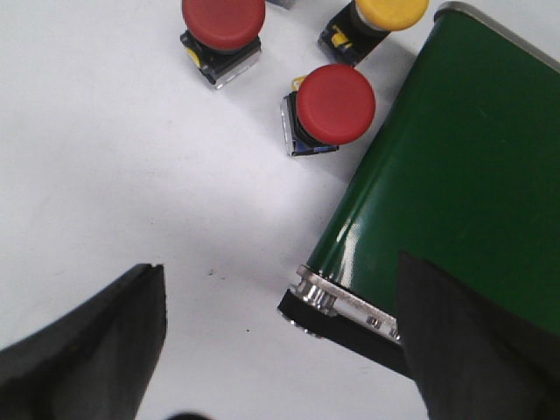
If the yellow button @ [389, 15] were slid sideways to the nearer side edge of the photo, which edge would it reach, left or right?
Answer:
right
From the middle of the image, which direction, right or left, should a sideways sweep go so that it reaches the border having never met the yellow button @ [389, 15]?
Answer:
left
